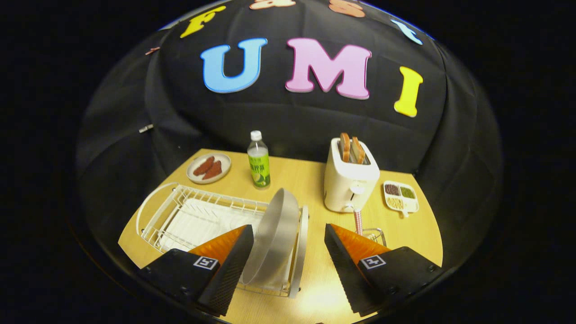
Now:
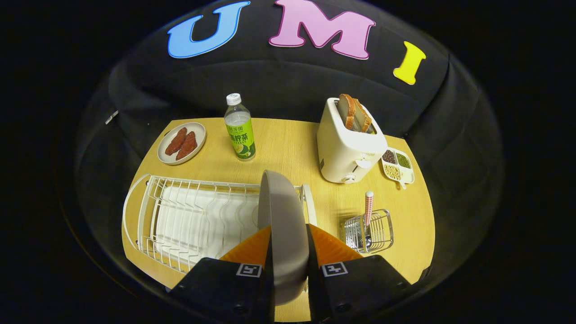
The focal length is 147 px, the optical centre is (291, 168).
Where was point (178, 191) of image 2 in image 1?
[198, 202]
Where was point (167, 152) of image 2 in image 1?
[195, 172]
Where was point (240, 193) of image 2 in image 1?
[251, 210]
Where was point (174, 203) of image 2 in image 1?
[192, 211]
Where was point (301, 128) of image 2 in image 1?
[311, 167]
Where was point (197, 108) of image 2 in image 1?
[225, 142]
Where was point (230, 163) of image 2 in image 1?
[248, 190]
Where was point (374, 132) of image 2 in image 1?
[368, 163]
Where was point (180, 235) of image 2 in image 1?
[188, 236]
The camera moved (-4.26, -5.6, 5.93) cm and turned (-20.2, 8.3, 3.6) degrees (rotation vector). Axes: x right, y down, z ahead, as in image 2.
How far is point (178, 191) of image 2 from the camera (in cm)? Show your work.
Same point in image 1: (198, 202)
Lens distortion: too large to triangulate
Depth ≈ 30.5 cm
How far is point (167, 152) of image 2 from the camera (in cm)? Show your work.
Same point in image 1: (195, 172)
Lens distortion: too large to triangulate
Depth ≈ 37.3 cm
